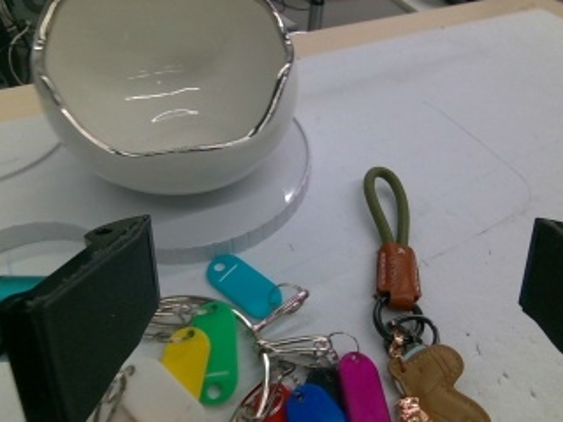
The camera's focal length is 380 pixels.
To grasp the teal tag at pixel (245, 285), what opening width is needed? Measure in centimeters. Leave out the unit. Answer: 2.0
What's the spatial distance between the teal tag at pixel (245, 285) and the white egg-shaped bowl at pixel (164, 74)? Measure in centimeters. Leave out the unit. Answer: 14.9
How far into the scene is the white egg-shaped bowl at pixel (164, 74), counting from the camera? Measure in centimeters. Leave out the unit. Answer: 25.0
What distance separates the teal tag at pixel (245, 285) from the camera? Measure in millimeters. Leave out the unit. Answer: 209
